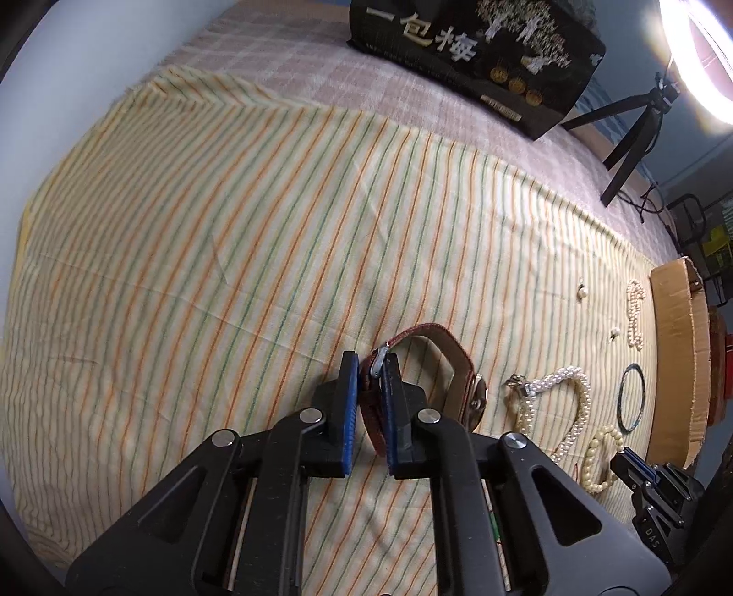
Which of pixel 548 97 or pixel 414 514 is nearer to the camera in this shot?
pixel 414 514

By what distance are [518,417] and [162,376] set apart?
200 millimetres

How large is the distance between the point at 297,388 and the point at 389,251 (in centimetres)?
8.6

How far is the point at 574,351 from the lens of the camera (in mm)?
166

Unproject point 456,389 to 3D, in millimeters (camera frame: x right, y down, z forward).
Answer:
(42, 47, 122)

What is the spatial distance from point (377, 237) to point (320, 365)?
0.074 metres

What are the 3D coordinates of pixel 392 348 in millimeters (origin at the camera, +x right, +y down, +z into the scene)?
(13, 29, 138)

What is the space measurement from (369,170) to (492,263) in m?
0.097

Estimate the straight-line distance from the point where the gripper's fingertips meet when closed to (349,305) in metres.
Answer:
0.030

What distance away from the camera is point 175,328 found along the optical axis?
0.115 m

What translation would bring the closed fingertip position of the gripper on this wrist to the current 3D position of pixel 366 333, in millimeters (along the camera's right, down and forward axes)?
(0, -13, 7)

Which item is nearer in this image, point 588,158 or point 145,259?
point 145,259

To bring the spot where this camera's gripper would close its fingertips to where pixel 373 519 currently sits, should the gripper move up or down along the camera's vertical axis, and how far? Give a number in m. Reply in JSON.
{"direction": "down", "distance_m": 0.085}

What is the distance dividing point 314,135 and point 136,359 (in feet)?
0.556

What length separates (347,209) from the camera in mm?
153

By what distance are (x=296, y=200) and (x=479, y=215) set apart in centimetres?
11.7

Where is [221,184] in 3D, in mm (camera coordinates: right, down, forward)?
(-83, -60, 139)

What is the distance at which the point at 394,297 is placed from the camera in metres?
0.145

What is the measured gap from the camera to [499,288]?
0.164 m

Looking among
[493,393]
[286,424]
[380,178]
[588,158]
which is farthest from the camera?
[588,158]

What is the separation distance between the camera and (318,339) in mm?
131

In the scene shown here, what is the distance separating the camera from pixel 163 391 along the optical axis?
4.15 inches

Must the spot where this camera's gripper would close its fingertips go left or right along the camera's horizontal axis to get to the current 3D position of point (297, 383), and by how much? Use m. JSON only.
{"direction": "left", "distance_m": 0.032}

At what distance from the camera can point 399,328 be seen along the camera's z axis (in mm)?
142

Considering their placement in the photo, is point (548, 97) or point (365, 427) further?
point (548, 97)

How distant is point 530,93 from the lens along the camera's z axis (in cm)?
18.6

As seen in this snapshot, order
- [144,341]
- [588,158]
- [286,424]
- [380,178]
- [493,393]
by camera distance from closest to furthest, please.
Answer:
[286,424]
[144,341]
[493,393]
[380,178]
[588,158]
